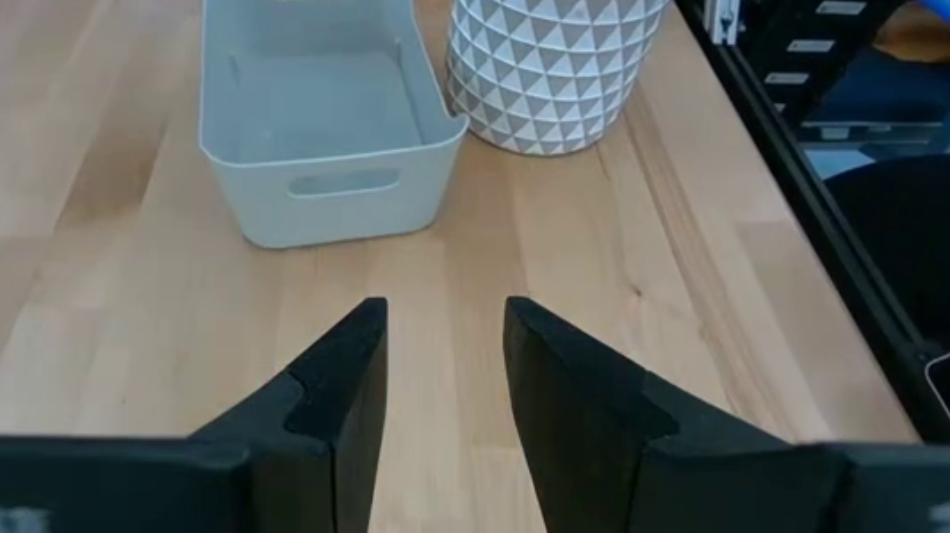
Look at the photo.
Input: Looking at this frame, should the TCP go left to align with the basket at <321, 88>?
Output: Yes.
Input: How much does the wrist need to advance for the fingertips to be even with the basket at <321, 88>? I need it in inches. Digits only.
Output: 13.4
